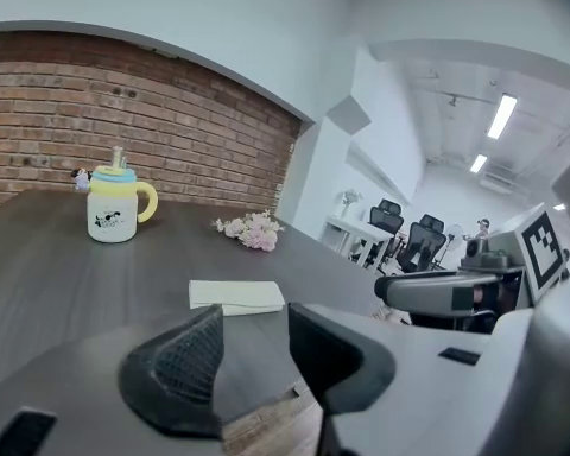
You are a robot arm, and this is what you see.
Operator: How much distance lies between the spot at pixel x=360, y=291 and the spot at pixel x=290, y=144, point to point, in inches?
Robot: Looks like 42.2 inches.
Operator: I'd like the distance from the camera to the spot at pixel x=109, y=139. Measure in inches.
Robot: Close to 19.8 inches.
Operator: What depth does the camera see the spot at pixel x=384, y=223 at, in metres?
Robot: I'd say 2.503 metres.
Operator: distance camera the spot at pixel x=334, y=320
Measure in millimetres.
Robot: Approximately 75 millimetres.
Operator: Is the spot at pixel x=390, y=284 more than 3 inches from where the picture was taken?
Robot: Yes.
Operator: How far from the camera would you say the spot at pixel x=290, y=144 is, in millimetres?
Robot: Maybe 1212 millimetres.
